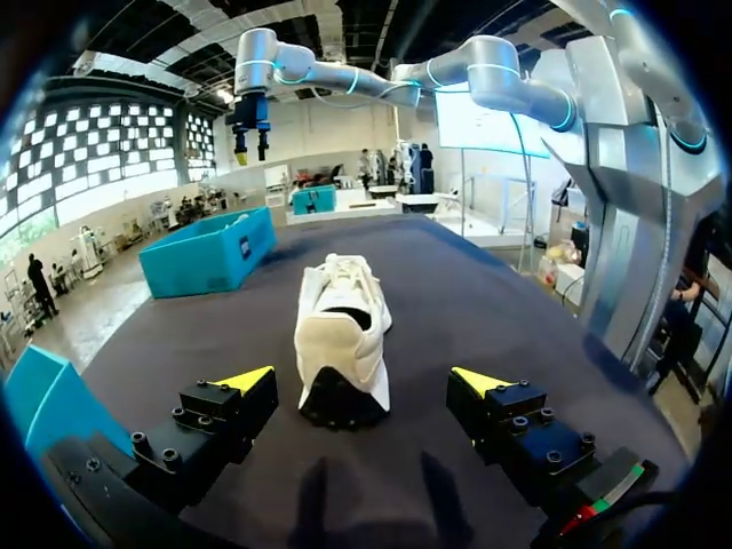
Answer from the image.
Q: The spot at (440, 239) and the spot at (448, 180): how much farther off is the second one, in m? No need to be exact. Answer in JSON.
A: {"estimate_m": 3.5}
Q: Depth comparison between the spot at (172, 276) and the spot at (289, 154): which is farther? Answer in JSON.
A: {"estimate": "spot at (289, 154)"}
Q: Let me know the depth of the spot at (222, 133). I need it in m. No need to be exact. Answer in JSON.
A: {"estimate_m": 5.1}
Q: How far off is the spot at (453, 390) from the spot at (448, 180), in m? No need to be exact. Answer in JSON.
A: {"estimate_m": 4.9}
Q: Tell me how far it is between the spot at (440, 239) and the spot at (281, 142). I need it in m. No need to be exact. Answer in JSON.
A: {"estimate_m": 6.6}
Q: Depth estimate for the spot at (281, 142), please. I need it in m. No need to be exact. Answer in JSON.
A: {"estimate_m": 5.6}
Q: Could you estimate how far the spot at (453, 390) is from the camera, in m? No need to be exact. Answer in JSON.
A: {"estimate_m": 0.1}
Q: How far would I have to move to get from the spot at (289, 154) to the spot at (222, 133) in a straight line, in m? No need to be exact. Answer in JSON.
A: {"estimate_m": 2.3}
